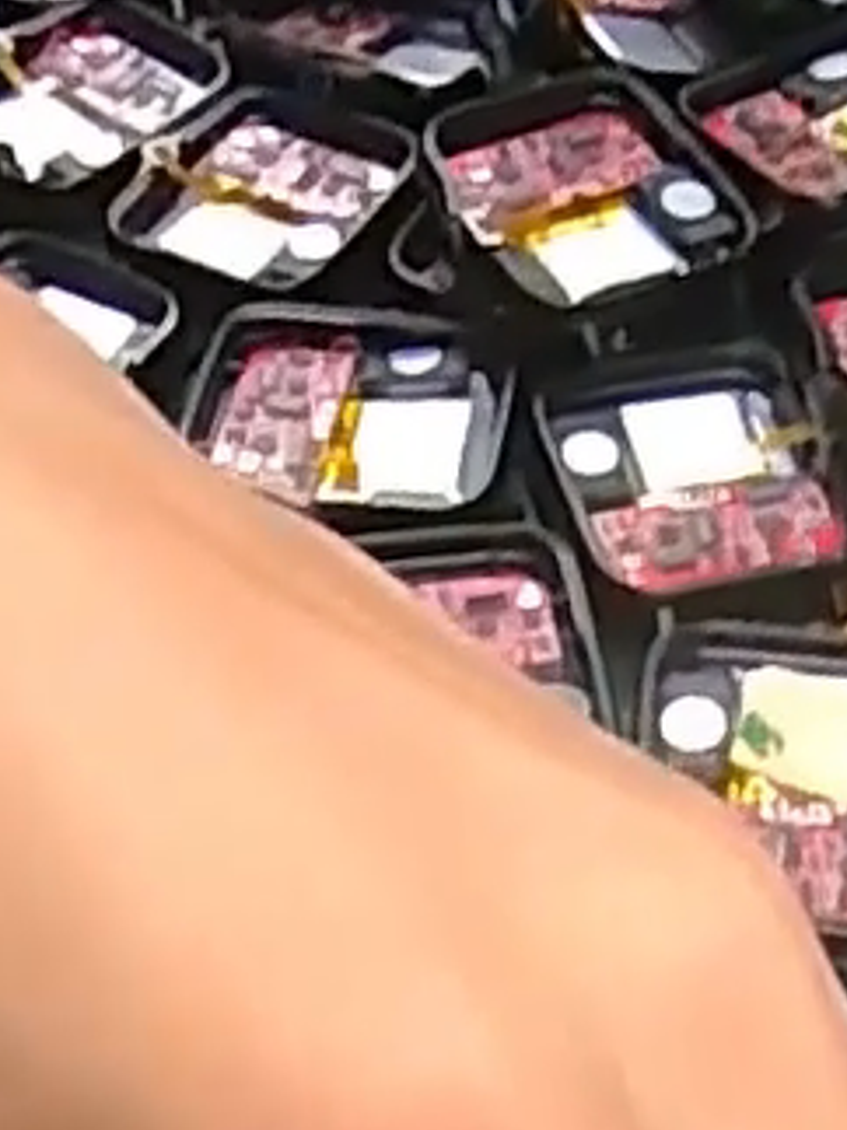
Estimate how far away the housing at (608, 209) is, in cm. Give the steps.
Edges: (453, 252), (715, 165)
Actual span ≈ 3.8 cm
Span in pixels = √((715 − 453)² + (252 − 165)²) = 276 px
Focal length ≈ 2060 px
Distance = focal length × actual span / span in pixels = 2060 × 3.8 / 276 = 28.4 cm
